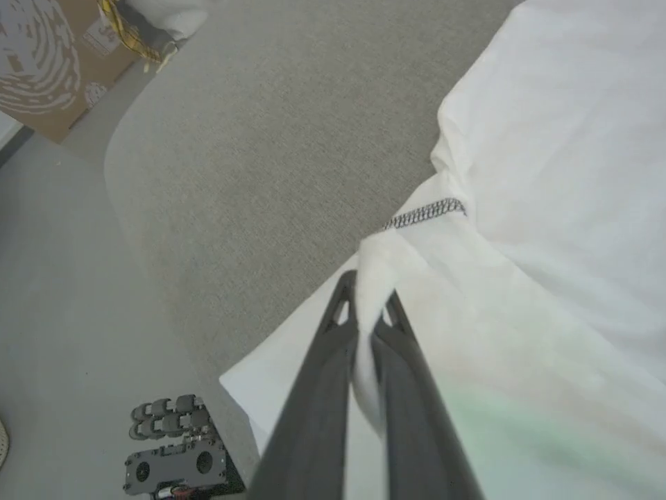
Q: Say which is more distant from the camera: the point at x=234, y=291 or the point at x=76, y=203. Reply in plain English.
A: The point at x=76, y=203 is further away.
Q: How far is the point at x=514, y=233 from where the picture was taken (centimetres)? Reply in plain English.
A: Maybe 15.2cm.
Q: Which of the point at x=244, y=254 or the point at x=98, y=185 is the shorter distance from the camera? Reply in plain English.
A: The point at x=244, y=254, it seems.
